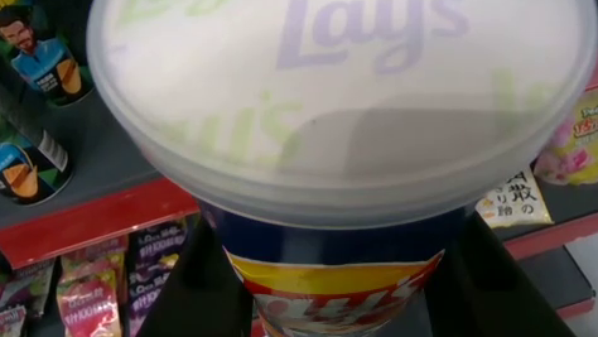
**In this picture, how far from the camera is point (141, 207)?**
14.4 in

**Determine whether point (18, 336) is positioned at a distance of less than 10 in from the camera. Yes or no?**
No

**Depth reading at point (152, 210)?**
14.4 in

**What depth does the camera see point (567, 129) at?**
25.3 in

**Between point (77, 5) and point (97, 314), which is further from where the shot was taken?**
Point (97, 314)

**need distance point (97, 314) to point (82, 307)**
1.3 in

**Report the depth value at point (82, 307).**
28.9 in

